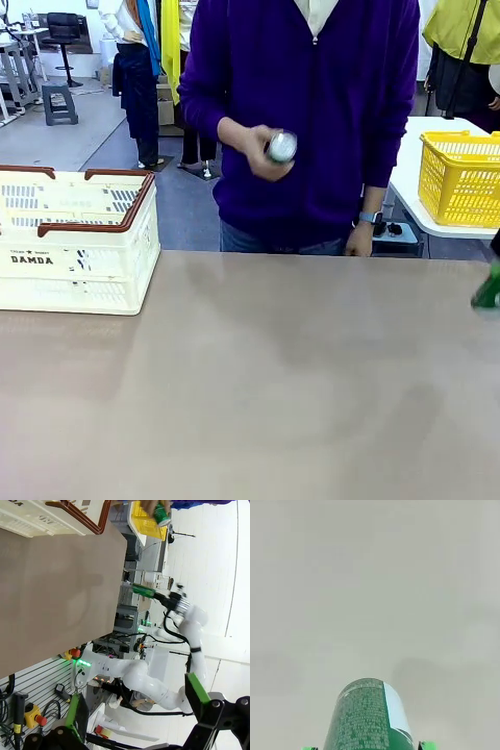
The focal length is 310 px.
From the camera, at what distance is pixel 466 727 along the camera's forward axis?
359mm

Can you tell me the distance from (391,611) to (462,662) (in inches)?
4.10

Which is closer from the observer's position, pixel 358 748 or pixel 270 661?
pixel 358 748

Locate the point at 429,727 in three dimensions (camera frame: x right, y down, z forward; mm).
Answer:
(68, 123, 363)

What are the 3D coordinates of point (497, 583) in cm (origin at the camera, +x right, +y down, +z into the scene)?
(14.8, -5.3, 35.9)

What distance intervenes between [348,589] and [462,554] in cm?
14.4

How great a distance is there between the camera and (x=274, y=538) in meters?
0.380

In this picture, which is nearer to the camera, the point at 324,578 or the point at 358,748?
the point at 358,748

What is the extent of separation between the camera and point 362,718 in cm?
15.0

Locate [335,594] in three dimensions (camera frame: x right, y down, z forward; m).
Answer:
(-0.048, -0.037, 0.374)

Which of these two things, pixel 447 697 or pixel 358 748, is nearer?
pixel 358 748

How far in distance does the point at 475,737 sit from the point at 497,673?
84 mm

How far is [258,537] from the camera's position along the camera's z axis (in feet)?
1.254

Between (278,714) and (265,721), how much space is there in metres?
0.022

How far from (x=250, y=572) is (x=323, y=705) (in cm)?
19.9

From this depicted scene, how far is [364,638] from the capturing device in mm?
371

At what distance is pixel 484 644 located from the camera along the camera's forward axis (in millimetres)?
359

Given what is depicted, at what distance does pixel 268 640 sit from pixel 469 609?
25.2 centimetres

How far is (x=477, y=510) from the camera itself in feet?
1.181

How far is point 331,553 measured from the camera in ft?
1.227

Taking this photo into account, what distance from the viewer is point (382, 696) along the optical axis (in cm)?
18.0
